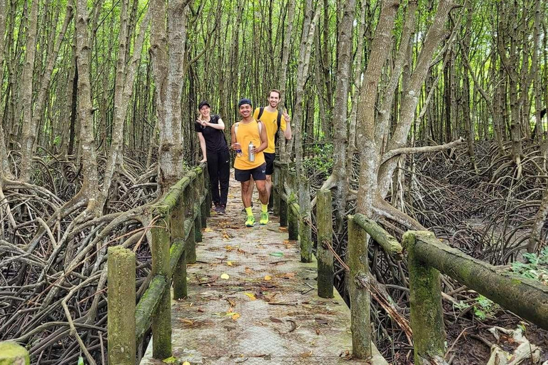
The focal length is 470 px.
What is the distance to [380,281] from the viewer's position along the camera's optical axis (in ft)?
12.8

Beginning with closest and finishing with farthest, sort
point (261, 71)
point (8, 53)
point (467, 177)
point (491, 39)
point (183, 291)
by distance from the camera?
point (183, 291) → point (8, 53) → point (467, 177) → point (491, 39) → point (261, 71)

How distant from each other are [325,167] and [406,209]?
6.66ft

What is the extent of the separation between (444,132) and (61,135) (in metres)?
11.6

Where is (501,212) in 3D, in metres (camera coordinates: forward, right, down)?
(6.33, 3.09, 0.41)

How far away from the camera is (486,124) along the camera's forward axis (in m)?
16.2

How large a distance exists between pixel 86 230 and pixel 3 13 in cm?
272

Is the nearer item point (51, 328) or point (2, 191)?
point (51, 328)

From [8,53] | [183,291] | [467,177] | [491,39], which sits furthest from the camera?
[491,39]

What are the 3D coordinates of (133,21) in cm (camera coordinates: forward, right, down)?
(764, -231, -264)

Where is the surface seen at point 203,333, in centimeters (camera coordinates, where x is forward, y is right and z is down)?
(265, -40, 86)

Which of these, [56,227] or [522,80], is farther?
[522,80]

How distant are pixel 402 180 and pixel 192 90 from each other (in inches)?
197

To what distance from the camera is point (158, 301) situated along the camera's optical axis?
206 centimetres

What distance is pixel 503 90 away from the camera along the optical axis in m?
9.59

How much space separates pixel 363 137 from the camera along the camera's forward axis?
3295 mm

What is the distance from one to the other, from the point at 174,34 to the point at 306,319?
87.8 inches

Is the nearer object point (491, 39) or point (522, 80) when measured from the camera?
point (522, 80)

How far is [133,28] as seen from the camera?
8.06m

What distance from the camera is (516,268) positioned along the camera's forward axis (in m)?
3.35

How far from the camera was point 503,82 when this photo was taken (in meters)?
9.83

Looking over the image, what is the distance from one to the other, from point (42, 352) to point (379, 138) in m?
2.79

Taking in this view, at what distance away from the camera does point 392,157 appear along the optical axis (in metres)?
3.85
